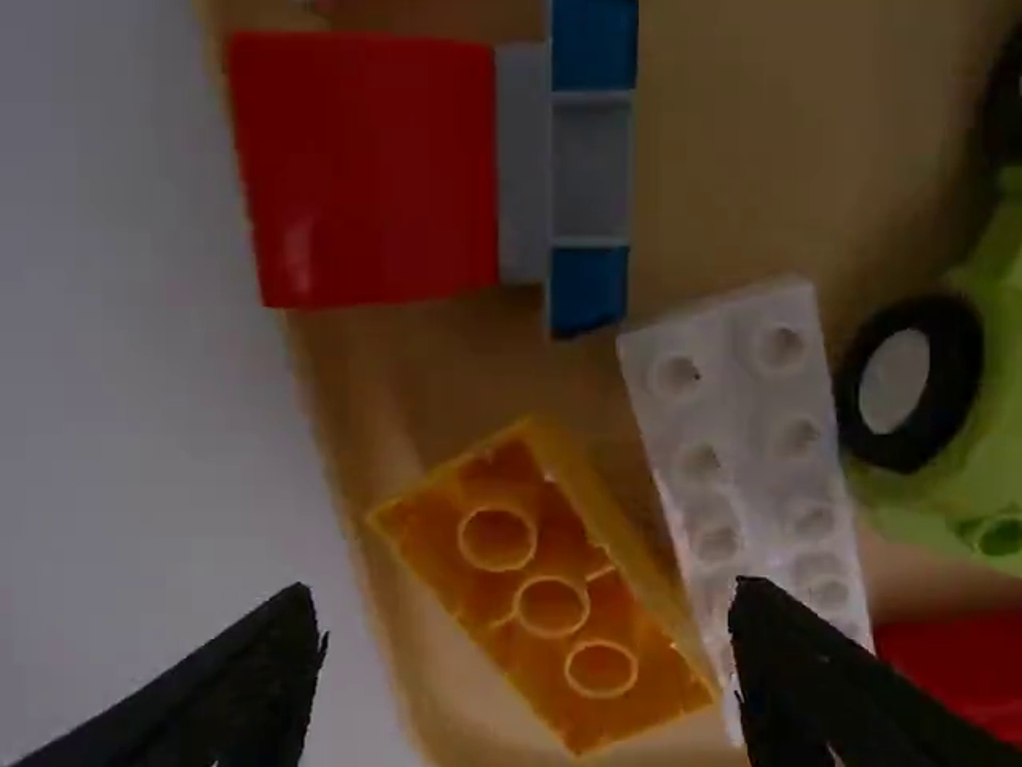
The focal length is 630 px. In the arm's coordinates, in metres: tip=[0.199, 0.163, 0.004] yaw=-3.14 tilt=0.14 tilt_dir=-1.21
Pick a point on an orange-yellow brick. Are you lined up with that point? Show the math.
Orange-yellow brick: pixel (527, 596)
Going straight down, the gripper lands at: (531, 569)
Error right in the image ≈ -0.001 m
Error up in the image ≈ -0.008 m
Image right, in the arm's axes = (cos(yaw), sin(yaw)) = (cos(-3.14), sin(-3.14)) = (-1.000, -0.002)
Image up, in the arm's axes = (-sin(yaw), cos(yaw)) = (0.002, -1.000)
Move = error right × image right + error up × image up = -0.001 × (-1.000, -0.002) + (-0.008) × (0.002, -1.000) = (0.001, 0.008) m
Target = tip + move = (0.199, 0.163) + (0.001, 0.008) = (0.200, 0.171) m
Distance to move = √(0.001² + 0.008²) = 0.008 m
Lined up (within 0.02 m)? 0.008 < 0.02, so yes
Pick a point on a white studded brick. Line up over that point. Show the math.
White studded brick: pixel (751, 440)
Going straight down, the gripper lands at: (531, 569)
Error right in the image ≈ 0.038 m
Error up in the image ≈ 0.019 m
Image right, in the arm's axes = (cos(yaw), sin(yaw)) = (cos(-3.14), sin(-3.14)) = (-1.000, -0.002)
Image up, in the arm's axes = (-sin(yaw), cos(yaw)) = (0.002, -1.000)
Move = error right × image right + error up × image up = 0.038 × (-1.000, -0.002) + 0.019 × (0.002, -1.000) = (-0.038, -0.019) m
Target = tip + move = (0.199, 0.163) + (-0.038, -0.019) = (0.161, 0.144) m
Distance to move = √((-0.038)² + (-0.019)²) = 0.042 m
Lined up before the move (within 0.02 m)? 0.042 ≥ 0.02, so no
